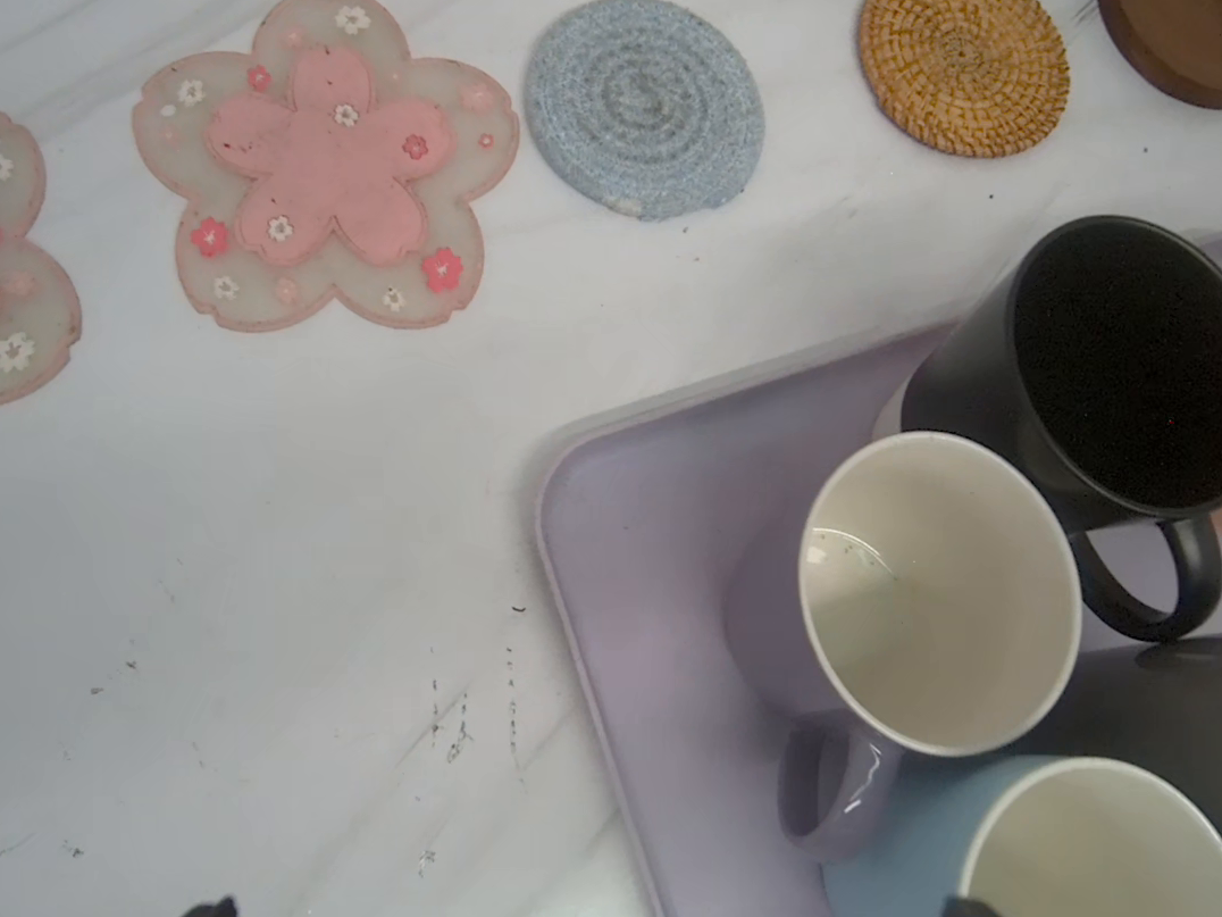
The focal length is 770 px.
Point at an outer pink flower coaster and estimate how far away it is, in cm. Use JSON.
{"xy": [325, 147], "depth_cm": 31.9}
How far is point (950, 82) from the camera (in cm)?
36.5
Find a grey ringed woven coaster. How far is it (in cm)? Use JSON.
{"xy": [643, 99], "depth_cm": 34.0}
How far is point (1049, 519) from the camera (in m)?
0.223
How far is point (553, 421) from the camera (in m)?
0.308
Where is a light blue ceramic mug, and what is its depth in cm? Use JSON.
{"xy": [1074, 842], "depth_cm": 22.8}
